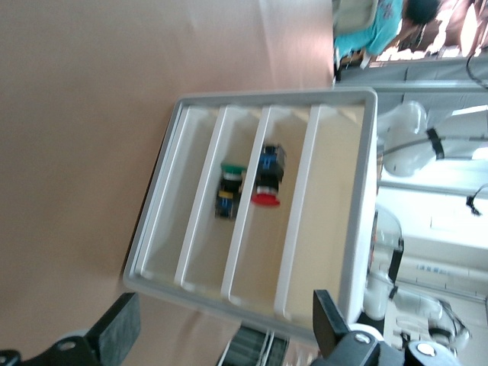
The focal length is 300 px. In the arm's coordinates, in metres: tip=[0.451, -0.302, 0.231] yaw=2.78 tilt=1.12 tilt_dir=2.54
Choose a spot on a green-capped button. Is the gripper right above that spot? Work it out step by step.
Green-capped button: pixel (227, 190)
Spot straight below the gripper: (2, 223)
Error right in the picture ~ 0.228 m
Error up in the picture ~ -0.024 m (as if seen from straight overhead; perspective puts the point's pixel above the landing spot)
Picture right, in the arm's axes = (cos(yaw), sin(yaw)) = (cos(2.78), sin(2.78)) = (-0.935, 0.354)
Picture up, in the arm's axes = (-sin(yaw), cos(yaw)) = (-0.354, -0.935)
Move = error right * picture right + error up * picture up = 0.228 * (-0.935, 0.354) + (-0.024) * (-0.354, -0.935) = (-0.205, 0.103) m
Target = tip + move = (0.451, -0.302) + (-0.205, 0.103) = (0.246, -0.199) m
Distance to move = sqrt((-0.205)**2 + 0.103**2) = 0.229 m
Lined up (within 0.02 m)? 0.229 >= 0.02, so no
